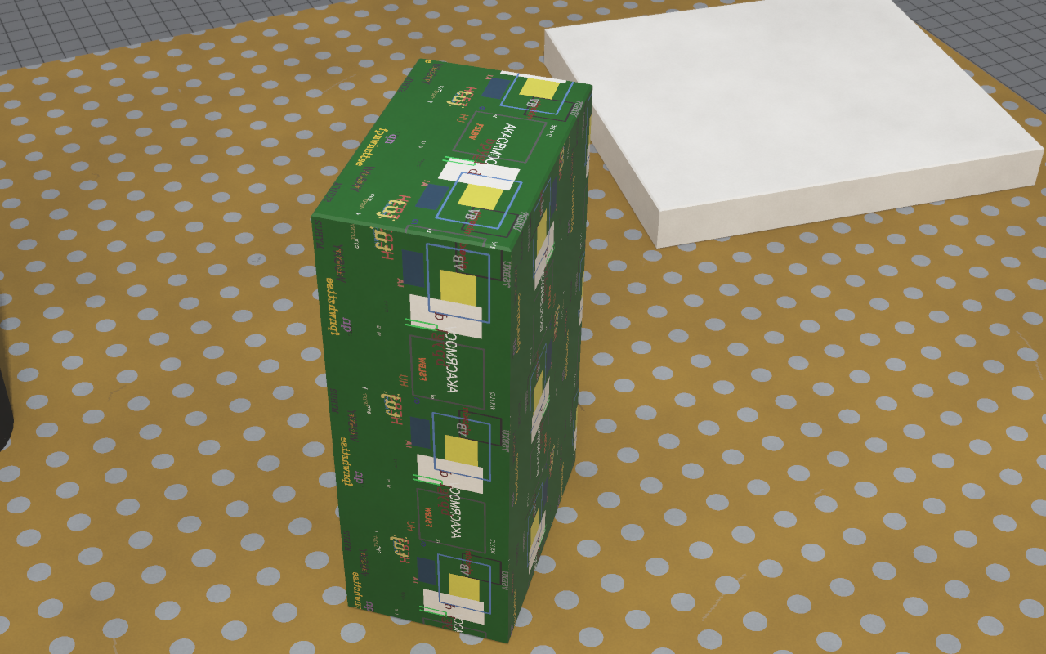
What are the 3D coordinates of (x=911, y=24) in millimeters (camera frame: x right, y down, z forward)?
(215, -167, 831)

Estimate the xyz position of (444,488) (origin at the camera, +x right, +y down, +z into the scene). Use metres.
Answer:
(-0.025, 0.052, 0.482)

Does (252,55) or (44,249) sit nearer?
(44,249)

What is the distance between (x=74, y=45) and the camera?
2.150 metres

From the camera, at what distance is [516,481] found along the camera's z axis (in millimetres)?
482

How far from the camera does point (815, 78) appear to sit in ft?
2.571

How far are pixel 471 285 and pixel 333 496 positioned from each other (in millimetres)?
178

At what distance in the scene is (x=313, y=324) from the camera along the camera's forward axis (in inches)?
25.90

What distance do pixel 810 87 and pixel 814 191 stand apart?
9.1 centimetres

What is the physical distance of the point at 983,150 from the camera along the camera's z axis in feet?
2.399

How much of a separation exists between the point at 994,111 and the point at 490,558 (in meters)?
0.407

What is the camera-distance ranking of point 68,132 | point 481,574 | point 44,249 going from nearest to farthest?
point 481,574, point 44,249, point 68,132

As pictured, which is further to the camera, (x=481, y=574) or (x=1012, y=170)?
(x=1012, y=170)

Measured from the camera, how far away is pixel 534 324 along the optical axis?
18.29 inches

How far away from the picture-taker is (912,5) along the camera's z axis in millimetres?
2275

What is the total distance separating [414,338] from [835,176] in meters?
0.330

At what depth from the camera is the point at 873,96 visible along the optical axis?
770 mm

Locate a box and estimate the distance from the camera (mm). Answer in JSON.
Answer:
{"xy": [784, 116], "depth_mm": 754}
